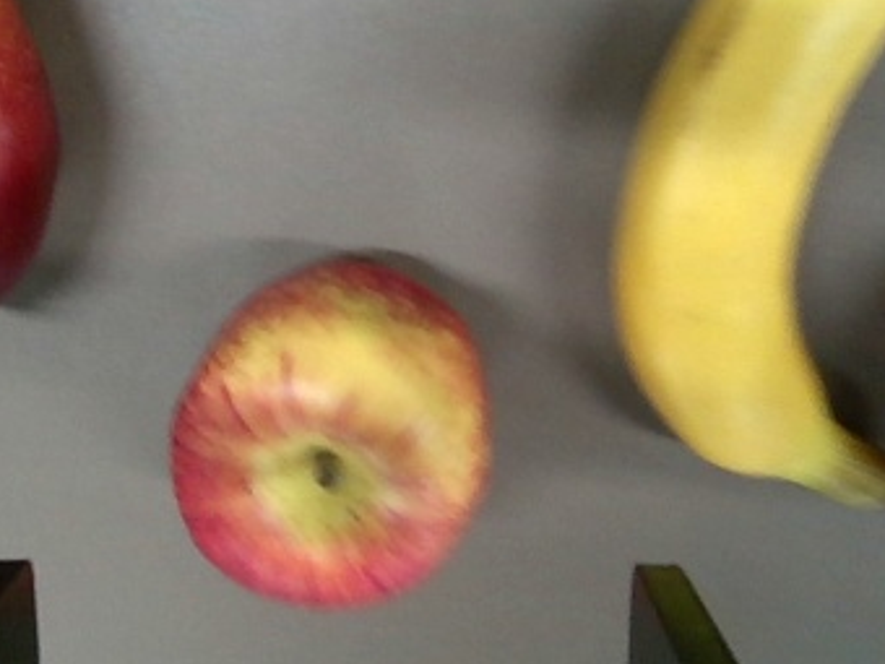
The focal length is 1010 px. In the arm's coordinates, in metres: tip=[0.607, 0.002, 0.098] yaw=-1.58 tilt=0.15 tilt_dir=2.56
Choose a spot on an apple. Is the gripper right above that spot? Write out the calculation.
Apple: at (331, 433)
Spot straight below the gripper: (365, 487)
Gap right in the picture ≈ -0.006 m
Gap up in the picture ≈ 0.013 m
Picture right, in the arm's axes = (cos(yaw), sin(yaw)) = (cos(-1.58), sin(-1.58)) = (-0.009, -1.000)
Picture up, in the arm's axes = (-sin(yaw), cos(yaw)) = (1.000, -0.009)
Move = gap right × picture right + gap up × picture up = -0.006 × (-0.009, -1.000) + 0.013 × (1.000, -0.009) = (0.013, 0.006) m
Target = tip + move = (0.607, 0.002) + (0.013, 0.006) = (0.620, 0.008) m
Distance to move = √(0.013² + 0.006²) = 0.014 m
Lined up (within 0.02 m)? 0.014 < 0.02, so yes
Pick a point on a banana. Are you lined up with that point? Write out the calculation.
Banana: at (813, 71)
Spot straight below the gripper: (365, 487)
Gap right in the picture ≈ 0.092 m
Gap up in the picture ≈ 0.083 m
Picture right, in the arm's axes = (cos(yaw), sin(yaw)) = (cos(-1.58), sin(-1.58)) = (-0.009, -1.000)
Picture up, in the arm's axes = (-sin(yaw), cos(yaw)) = (1.000, -0.009)
Move = gap right × picture right + gap up × picture up = 0.092 × (-0.009, -1.000) + 0.083 × (1.000, -0.009) = (0.082, -0.093) m
Target = tip + move = (0.607, 0.002) + (0.082, -0.093) = (0.689, -0.091) m
Distance to move = √(0.082² + (-0.093)²) = 0.124 m
Lined up (within 0.02 m)? 0.124 ≥ 0.02, so no
